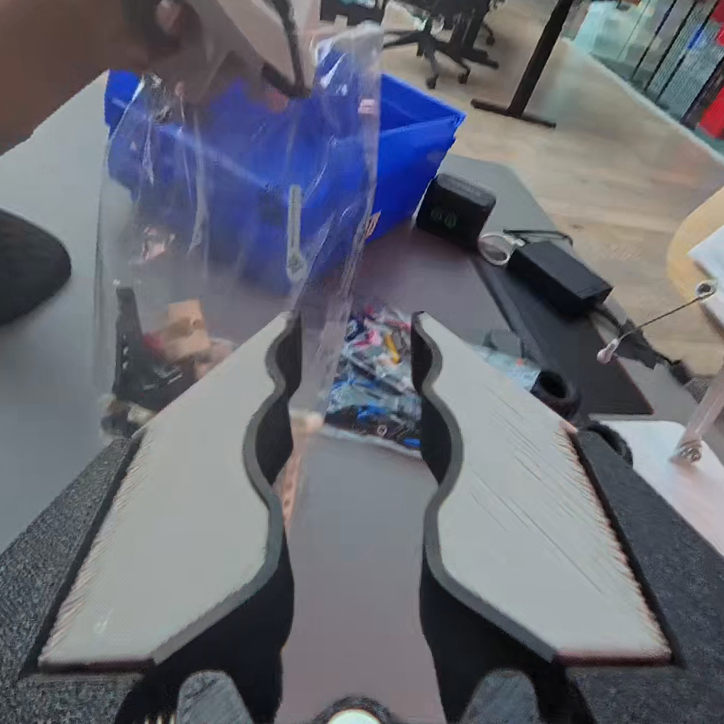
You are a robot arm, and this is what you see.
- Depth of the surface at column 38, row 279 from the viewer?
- Roughly 42.4 centimetres.
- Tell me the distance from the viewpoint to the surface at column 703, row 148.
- The depth is 434.7 centimetres.
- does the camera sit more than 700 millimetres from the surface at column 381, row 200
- No.
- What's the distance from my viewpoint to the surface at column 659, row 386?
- The camera is 58.4 centimetres from the surface at column 659, row 386.
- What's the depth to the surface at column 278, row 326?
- It's roughly 12.5 centimetres from the lens.
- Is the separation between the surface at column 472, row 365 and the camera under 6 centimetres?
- No.
